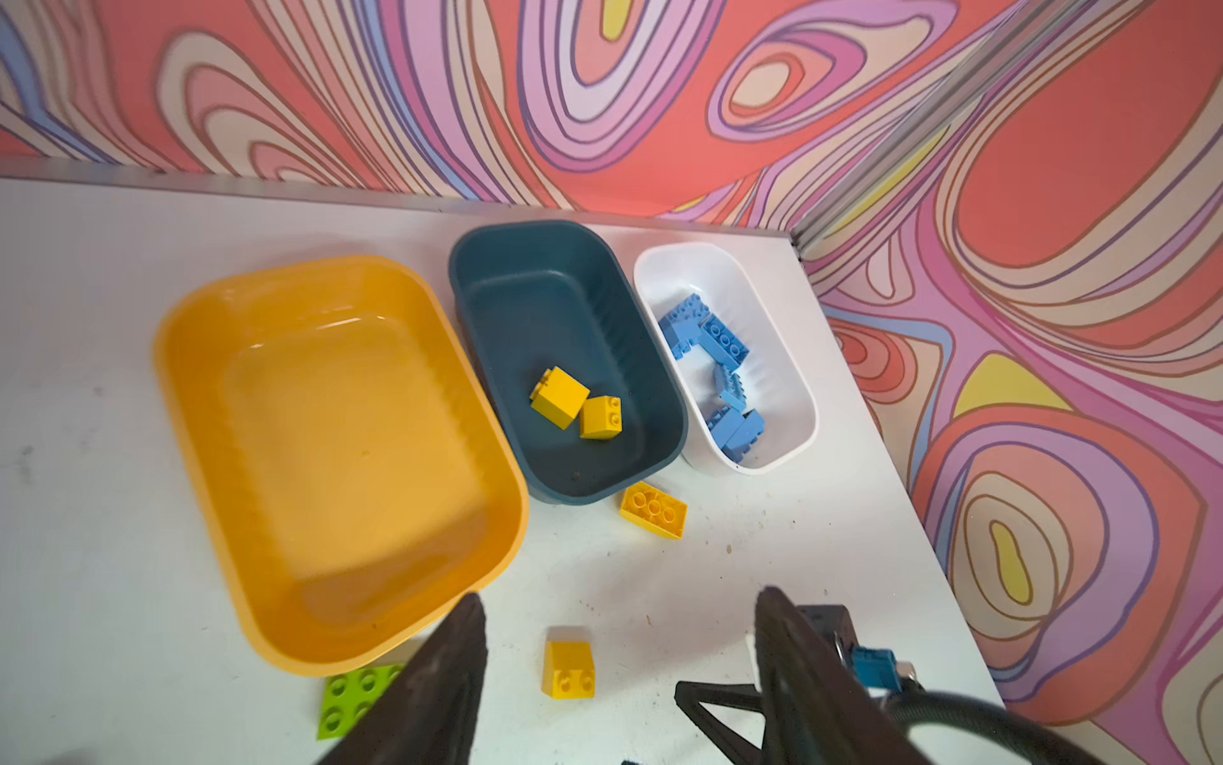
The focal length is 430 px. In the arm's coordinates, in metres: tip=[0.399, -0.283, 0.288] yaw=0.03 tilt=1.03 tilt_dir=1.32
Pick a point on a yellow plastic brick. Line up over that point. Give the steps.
Yellow plastic brick: pixel (567, 657)
Going straight down, the gripper lands at: (454, 628)
Offset right in the image ≈ 0.080 m
Offset up in the image ≈ -0.018 m
Image right, in the arm's axes = (cos(yaw), sin(yaw)) = (cos(0.03), sin(0.03)) = (1.000, 0.030)
Image up, in the arm's axes = (-sin(yaw), cos(yaw)) = (-0.030, 1.000)
Move = offset right × image right + offset up × image up = 0.080 × (1.000, 0.030) + (-0.018) × (-0.030, 1.000) = (0.081, -0.016) m
New position = tip + move = (0.399, -0.283) + (0.081, -0.016) = (0.480, -0.299) m
Length of the move = √(0.081² + (-0.016)²) = 0.083 m
Lined up before moving (within 0.02 m)? 0.083 ≥ 0.02, so no
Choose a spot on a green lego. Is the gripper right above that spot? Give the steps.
Green lego: pixel (354, 689)
Going straight down, the gripper lands at: (454, 628)
Offset right in the image ≈ -0.056 m
Offset up in the image ≈ -0.029 m
Image right, in the arm's axes = (cos(yaw), sin(yaw)) = (cos(0.03), sin(0.03)) = (1.000, 0.030)
Image up, in the arm's axes = (-sin(yaw), cos(yaw)) = (-0.030, 1.000)
Move = offset right × image right + offset up × image up = -0.056 × (1.000, 0.030) + (-0.029) × (-0.030, 1.000) = (-0.055, -0.031) m
New position = tip + move = (0.399, -0.283) + (-0.055, -0.031) = (0.344, -0.314) m
Length of the move = √((-0.055)² + (-0.031)²) = 0.063 m
Lined up (within 0.02 m)? 0.063 ≥ 0.02, so no
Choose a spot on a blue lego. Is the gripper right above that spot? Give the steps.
Blue lego: pixel (720, 341)
Going straight down, the gripper lands at: (454, 628)
Offset right in the image ≈ 0.251 m
Offset up in the image ≈ 0.277 m
Image right, in the arm's axes = (cos(yaw), sin(yaw)) = (cos(0.03), sin(0.03)) = (1.000, 0.030)
Image up, in the arm's axes = (-sin(yaw), cos(yaw)) = (-0.030, 1.000)
Move = offset right × image right + offset up × image up = 0.251 × (1.000, 0.030) + 0.277 × (-0.030, 1.000) = (0.243, 0.285) m
New position = tip + move = (0.399, -0.283) + (0.243, 0.285) = (0.642, 0.002) m
Length of the move = √(0.243² + 0.285²) = 0.375 m
Lined up (within 0.02 m)? 0.375 ≥ 0.02, so no
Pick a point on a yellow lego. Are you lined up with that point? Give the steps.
Yellow lego: pixel (558, 394)
Going straight down, the gripper lands at: (454, 628)
Offset right in the image ≈ 0.056 m
Offset up in the image ≈ 0.171 m
Image right, in the arm's axes = (cos(yaw), sin(yaw)) = (cos(0.03), sin(0.03)) = (1.000, 0.030)
Image up, in the arm's axes = (-sin(yaw), cos(yaw)) = (-0.030, 1.000)
Move = offset right × image right + offset up × image up = 0.056 × (1.000, 0.030) + 0.171 × (-0.030, 1.000) = (0.051, 0.173) m
New position = tip + move = (0.399, -0.283) + (0.051, 0.173) = (0.450, -0.110) m
Length of the move = √(0.051² + 0.173²) = 0.180 m
Lined up (within 0.02 m)? 0.180 ≥ 0.02, so no
